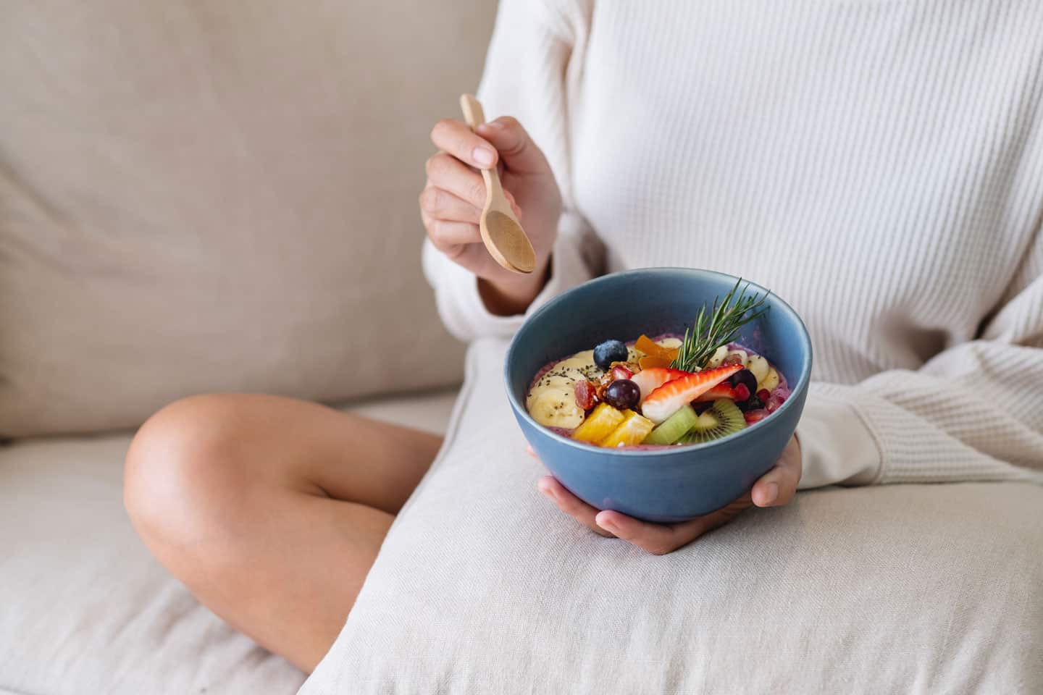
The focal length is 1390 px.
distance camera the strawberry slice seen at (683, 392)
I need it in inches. 27.1in
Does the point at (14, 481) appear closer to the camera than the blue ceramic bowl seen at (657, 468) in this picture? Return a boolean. false
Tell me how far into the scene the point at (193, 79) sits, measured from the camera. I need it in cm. 103.6cm
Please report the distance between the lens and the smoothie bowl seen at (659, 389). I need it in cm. 69.7cm
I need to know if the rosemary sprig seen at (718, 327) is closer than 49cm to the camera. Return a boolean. false
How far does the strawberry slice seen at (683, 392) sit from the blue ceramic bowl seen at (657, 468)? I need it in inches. 1.7in
